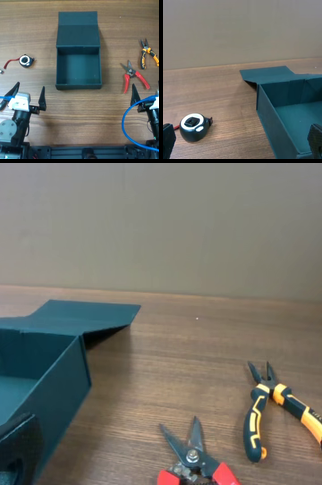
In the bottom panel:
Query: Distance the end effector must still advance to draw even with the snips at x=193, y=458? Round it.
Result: around 13 cm
